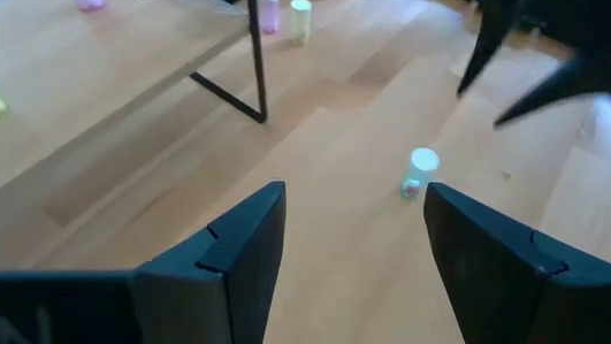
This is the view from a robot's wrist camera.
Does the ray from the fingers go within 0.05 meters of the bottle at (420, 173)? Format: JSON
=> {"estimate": false}
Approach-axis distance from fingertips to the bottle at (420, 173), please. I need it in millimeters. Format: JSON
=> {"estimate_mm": 230}
